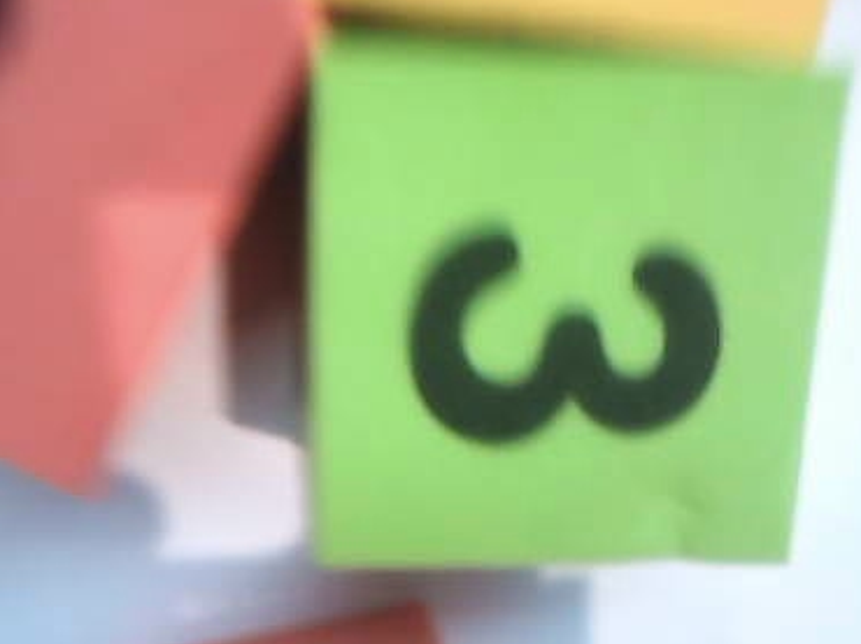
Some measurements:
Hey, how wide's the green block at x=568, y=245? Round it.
The green block at x=568, y=245: about 5cm.
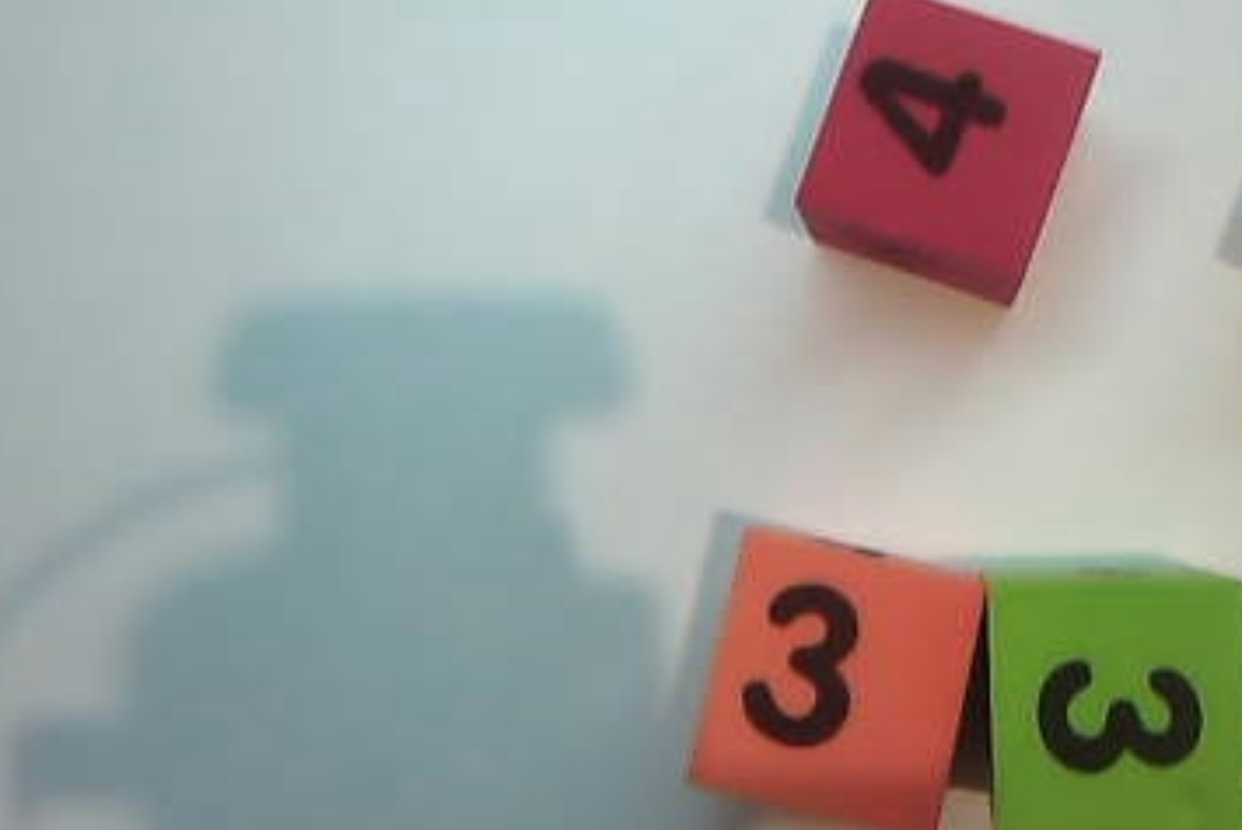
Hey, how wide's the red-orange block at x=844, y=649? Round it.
The red-orange block at x=844, y=649: about 5cm.
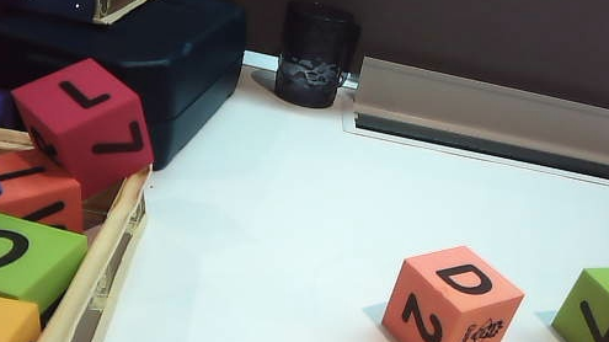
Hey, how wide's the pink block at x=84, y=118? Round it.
The pink block at x=84, y=118: about 6cm.
